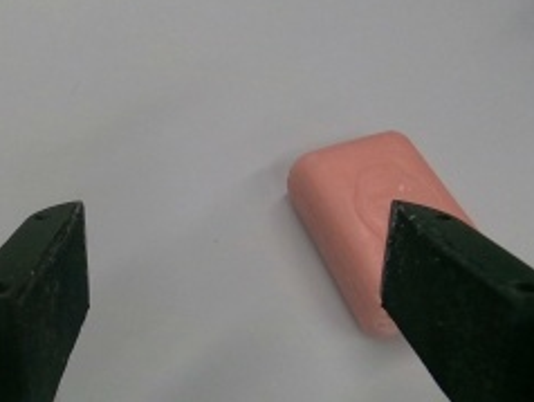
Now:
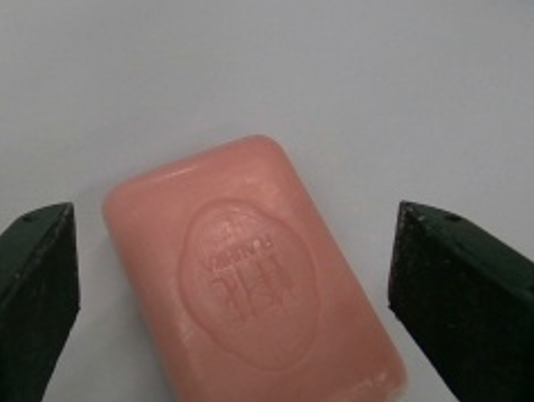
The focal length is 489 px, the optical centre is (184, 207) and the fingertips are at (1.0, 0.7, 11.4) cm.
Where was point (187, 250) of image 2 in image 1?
[358, 189]
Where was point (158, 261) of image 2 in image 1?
[340, 195]
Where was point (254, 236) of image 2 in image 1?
[400, 185]
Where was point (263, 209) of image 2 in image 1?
[403, 170]
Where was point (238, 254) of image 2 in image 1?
[391, 193]
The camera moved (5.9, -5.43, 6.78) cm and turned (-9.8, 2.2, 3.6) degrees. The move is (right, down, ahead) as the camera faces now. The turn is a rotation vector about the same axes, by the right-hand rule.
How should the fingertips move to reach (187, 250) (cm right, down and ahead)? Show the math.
Same point in image 1: (358, 189)
Lens distortion: small
Corrected for the turn = (358, 189) rotated by (9.8, -2.2, -3.6) degrees = (337, 94)
Shift in y = 94 − 250 = -156 px
Pixels from centre = 94 − 207 = -113 px
Depth = (focal length × move down − pixels from centre × move ahead) ÷ shift = (489 × (-5.43) − (-113) × 6.78) ÷ (-156) = (-2655.27 − (-766.14)) ÷ (-156) = -1889.13 ÷ (-156) = 12.1 cm
Right of the camera = (x − centre x) × depth ÷ focal length = (187 − 184) × 12.1 ÷ 489 = 0.1 cm
Down from the camera = (y − centre y) × depth ÷ focal length = (250 − 207) × 12.1 ÷ 489 = 1.1 cm
From the fingertips = (right, down, depth) − fingertips = (0.1, 1.1, 12.1) − (1.0, 0.7, 11.4) = (-0.9, 0.4, 0.7) cm
Between the fingers? maybe
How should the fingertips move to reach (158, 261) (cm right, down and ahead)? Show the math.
Same point in image 1: (340, 195)
Lens distortion: small
Corrected for the turn = (340, 195) rotated by (9.8, -2.2, -3.6) degrees = (319, 101)
Shift in x = 319 − 158 = 161 px
Pixels from centre = 319 − 184 = 135 px
Depth = (focal length × move right − pixels from centre × move ahead) ÷ shift = (489 × 5.9 − 135 × 6.78) ÷ 161 = (2885.1 − 915.3) ÷ 161 = 1969.8 ÷ 161 = 12.2 cm
Right of the camera = (x − centre x) × depth ÷ focal length = (158 − 184) × 12.2 ÷ 489 = -0.6 cm
Down from the camera = (y − centre y) × depth ÷ focal length = (261 − 207) × 12.2 ÷ 489 = 1.3 cm
From the fingertips = (right, down, depth) − fingertips = (-0.6, 1.3, 12.2) − (1.0, 0.7, 11.4) = (-1.6, 0.6, 0.8) cm
Between the fingers? maybe
